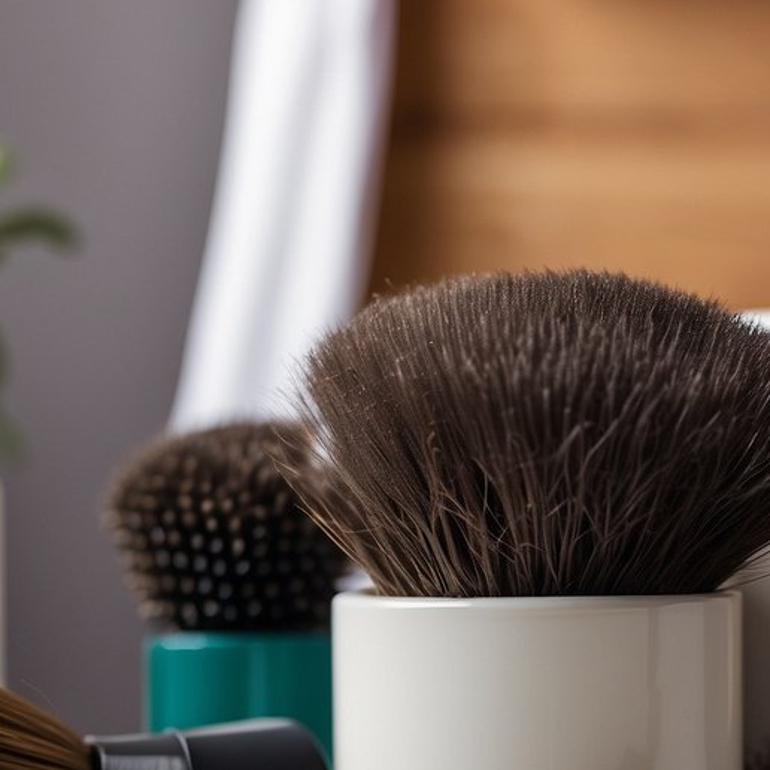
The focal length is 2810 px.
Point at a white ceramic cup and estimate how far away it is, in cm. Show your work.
Location: (543, 740)
Endpoints: (333, 718), (739, 758)
Span in pixels = √((739 - 333)² + (758 - 718)²) = 408 px
True span ≈ 7.4 cm
Depth = focal length × true span / span in pixels = 2810 × 7.4 / 408 = 51.0 cm
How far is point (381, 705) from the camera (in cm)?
51.9
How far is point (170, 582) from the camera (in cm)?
63.2
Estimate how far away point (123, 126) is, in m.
1.026
